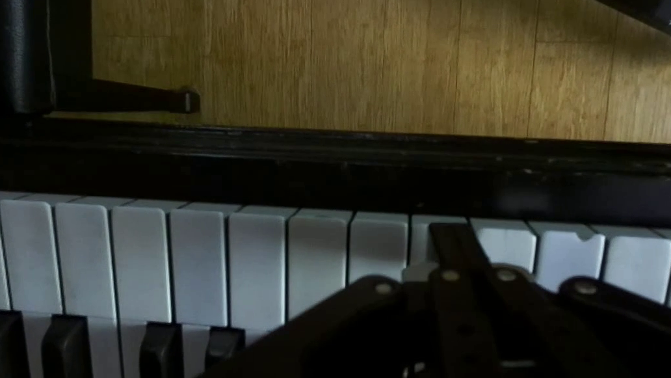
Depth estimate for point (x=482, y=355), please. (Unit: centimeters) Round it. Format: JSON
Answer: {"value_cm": 9}
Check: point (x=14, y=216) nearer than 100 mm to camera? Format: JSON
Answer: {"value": false}
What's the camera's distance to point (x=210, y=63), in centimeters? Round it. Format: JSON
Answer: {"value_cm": 92}
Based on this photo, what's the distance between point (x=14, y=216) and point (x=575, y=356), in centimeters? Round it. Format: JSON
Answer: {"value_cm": 21}
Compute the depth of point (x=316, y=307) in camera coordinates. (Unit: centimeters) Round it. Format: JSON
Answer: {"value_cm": 11}
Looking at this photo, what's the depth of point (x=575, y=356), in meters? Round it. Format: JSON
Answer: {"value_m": 0.09}
